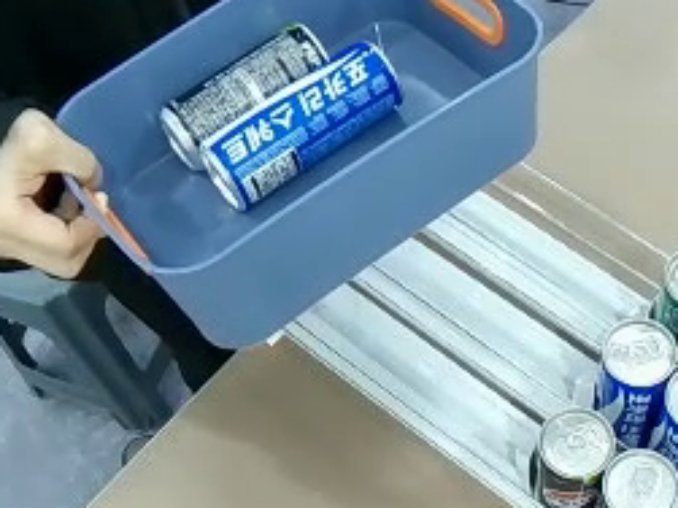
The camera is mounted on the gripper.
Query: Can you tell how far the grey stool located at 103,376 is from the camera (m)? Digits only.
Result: 1.628
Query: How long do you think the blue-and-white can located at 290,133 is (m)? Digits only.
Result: 0.134
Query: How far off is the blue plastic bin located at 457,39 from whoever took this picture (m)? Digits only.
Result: 0.656
